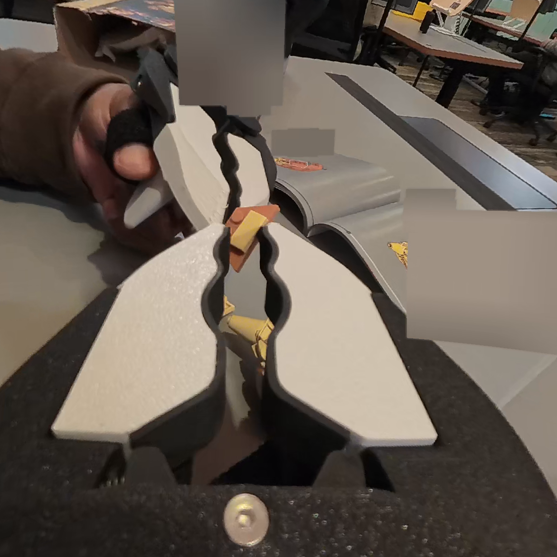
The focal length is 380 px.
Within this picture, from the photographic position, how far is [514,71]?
3.427m

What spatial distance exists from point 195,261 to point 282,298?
0.027m

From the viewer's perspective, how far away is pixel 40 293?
22.5 centimetres

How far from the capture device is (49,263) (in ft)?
0.796

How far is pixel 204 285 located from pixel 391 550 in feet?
0.210

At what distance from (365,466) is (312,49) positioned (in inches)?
95.76

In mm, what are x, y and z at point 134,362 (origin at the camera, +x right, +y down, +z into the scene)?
(-29, 17, 75)

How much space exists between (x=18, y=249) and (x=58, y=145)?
0.250 feet

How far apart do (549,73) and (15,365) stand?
417.1 centimetres

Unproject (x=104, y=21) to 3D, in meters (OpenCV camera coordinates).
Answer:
(-0.244, -0.360, 0.492)

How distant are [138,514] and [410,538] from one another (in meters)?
0.035

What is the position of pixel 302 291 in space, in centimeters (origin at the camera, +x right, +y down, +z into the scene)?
(0.6, 0.3, 9.7)

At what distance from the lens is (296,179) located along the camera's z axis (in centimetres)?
35.3

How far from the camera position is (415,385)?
0.253 ft

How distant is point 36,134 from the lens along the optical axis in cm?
24.2

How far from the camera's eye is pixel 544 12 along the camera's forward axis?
349.7 cm

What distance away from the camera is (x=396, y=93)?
72.7 cm

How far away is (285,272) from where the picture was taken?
104 mm
